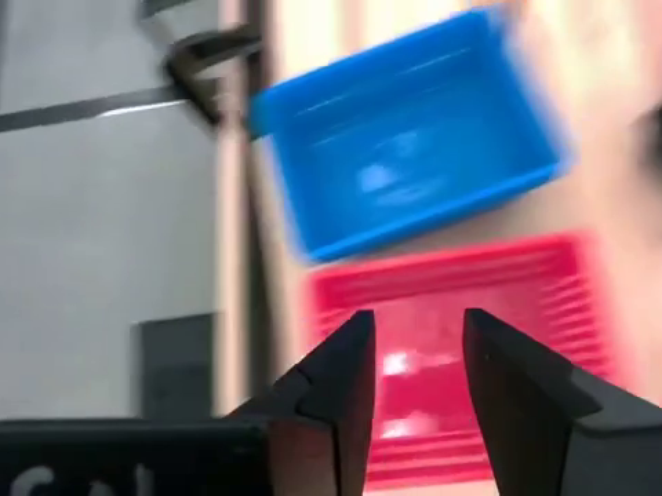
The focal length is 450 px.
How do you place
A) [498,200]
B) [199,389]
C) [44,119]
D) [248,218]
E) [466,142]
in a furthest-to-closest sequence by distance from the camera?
[44,119]
[199,389]
[248,218]
[466,142]
[498,200]

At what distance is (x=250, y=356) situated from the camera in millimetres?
338

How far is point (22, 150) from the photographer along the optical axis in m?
1.600

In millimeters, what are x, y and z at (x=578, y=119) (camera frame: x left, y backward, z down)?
(-197, -337, -103)

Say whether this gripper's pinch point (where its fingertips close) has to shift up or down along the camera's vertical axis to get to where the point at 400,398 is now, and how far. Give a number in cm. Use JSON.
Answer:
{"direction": "down", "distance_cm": 7.1}

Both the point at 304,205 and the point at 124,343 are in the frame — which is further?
the point at 124,343

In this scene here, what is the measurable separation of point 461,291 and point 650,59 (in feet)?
0.849

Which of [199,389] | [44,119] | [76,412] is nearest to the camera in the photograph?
[199,389]

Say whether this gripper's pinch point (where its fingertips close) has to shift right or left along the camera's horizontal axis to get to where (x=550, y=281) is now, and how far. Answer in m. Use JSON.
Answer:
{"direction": "right", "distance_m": 0.112}

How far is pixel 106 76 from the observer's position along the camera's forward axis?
159.2 cm

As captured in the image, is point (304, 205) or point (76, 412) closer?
point (304, 205)

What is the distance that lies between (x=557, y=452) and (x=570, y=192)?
315 millimetres

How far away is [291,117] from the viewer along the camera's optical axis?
290mm

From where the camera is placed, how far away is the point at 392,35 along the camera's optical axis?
397 mm

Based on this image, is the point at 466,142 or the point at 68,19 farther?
the point at 68,19

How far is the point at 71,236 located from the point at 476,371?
1.595 meters

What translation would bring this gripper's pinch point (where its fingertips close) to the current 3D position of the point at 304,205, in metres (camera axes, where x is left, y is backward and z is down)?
(0.037, -0.163, -0.045)

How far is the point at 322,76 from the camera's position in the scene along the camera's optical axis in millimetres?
280

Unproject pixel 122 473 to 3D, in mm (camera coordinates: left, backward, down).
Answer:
(17, -39, 19)

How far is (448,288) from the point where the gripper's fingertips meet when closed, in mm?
173

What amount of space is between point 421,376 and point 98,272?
1347 mm

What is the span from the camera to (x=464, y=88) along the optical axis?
0.297 m

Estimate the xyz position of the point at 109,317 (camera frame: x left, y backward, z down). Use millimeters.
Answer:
(629, -1344, 200)

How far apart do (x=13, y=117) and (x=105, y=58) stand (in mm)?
381

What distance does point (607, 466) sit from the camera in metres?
0.047

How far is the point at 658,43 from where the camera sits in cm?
33.7

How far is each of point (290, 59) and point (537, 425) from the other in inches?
16.21
